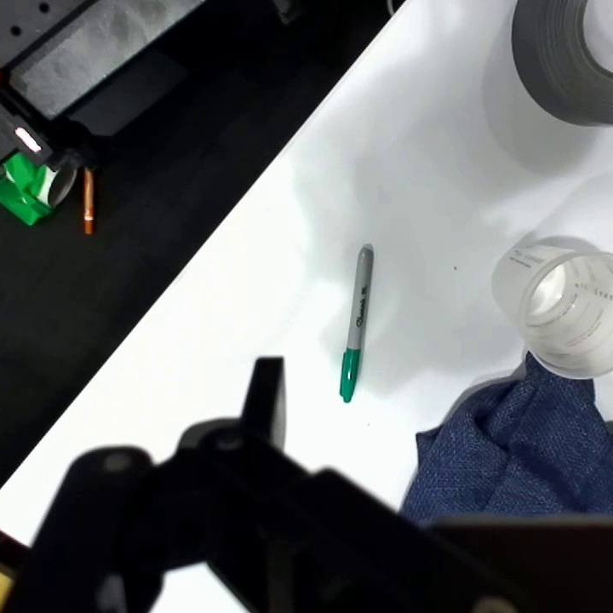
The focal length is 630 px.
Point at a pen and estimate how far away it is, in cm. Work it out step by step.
Location: (356, 324)
Endpoints: (345, 401), (369, 244)
Apparent size = √((369 − 345)² + (401 − 244)²) = 159 px
Real size ≈ 13.8 cm
Depth = focal length × real size / apparent size = 630 × 13.8 / 159 = 54.7 cm
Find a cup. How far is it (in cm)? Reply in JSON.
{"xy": [570, 306], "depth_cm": 51.9}
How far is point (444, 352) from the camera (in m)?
0.552
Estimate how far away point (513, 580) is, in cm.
7.9
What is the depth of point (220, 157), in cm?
119.7
